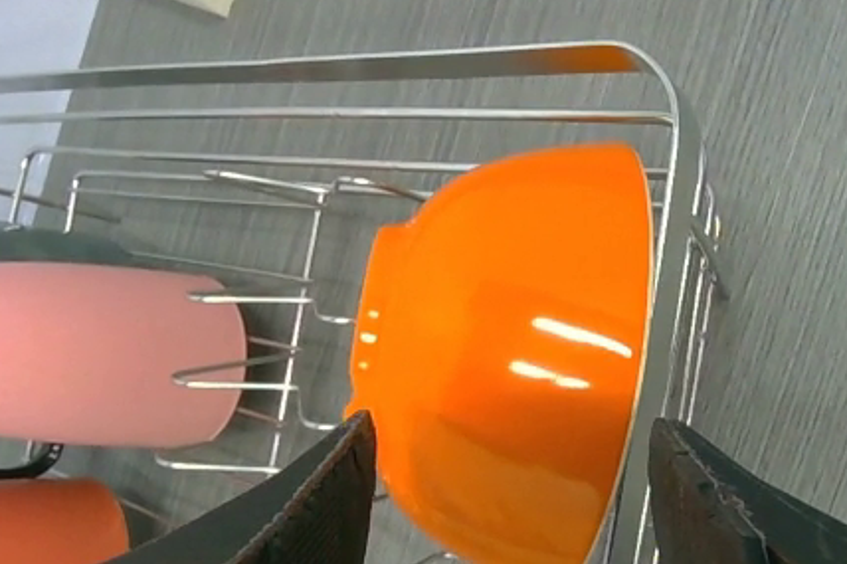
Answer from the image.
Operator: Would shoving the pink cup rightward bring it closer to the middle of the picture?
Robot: yes
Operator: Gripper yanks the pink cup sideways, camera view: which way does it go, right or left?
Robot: right
